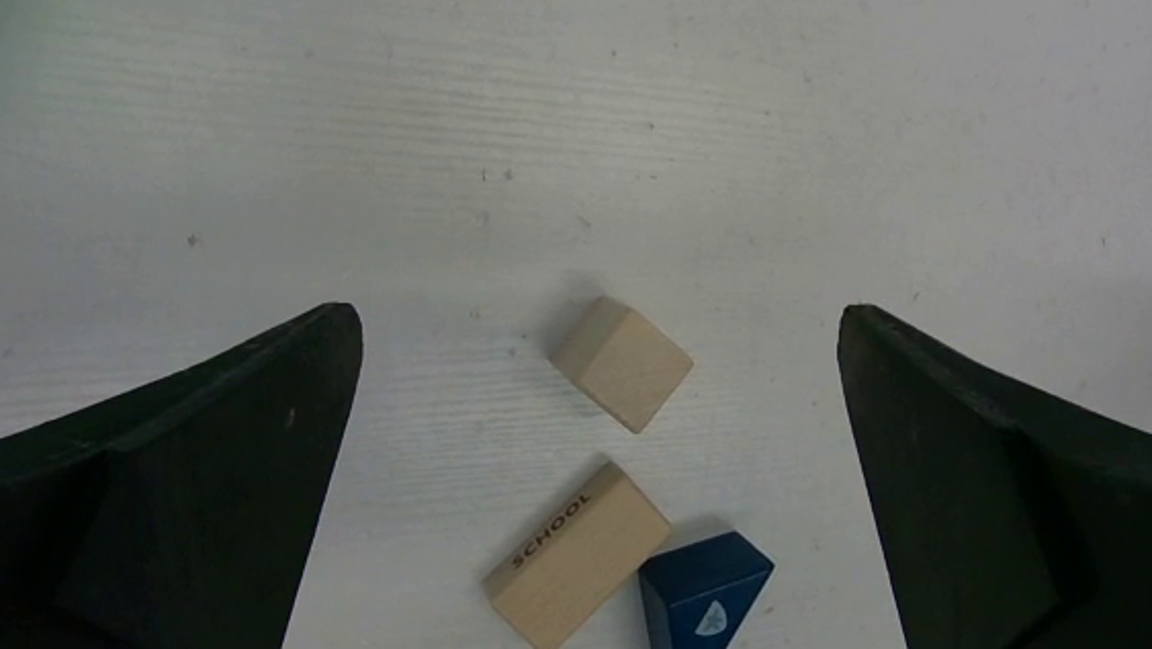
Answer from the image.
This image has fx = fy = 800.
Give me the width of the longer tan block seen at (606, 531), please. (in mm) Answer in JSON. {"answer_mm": 31}
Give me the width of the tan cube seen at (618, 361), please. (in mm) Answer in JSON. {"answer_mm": 37}
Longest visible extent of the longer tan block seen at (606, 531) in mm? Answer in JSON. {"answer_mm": 59}
